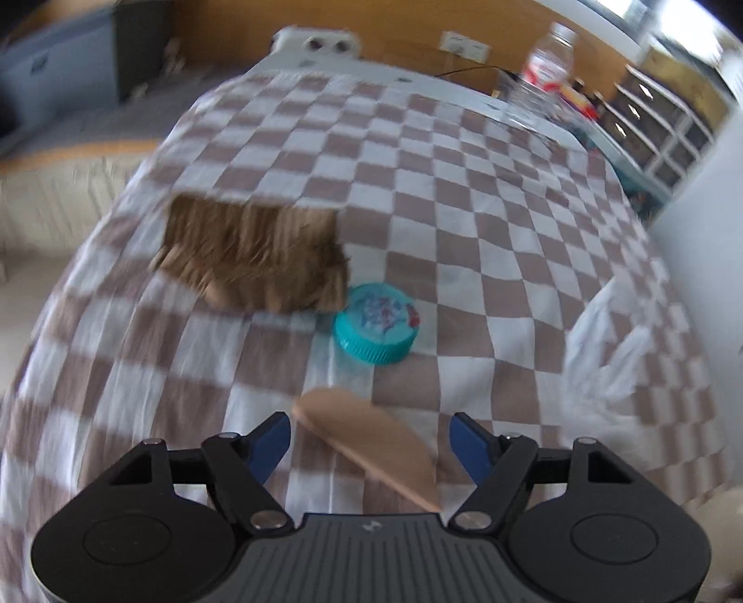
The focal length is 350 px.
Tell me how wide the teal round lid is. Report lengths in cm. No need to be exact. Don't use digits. four centimetres
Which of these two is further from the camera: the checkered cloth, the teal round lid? the checkered cloth
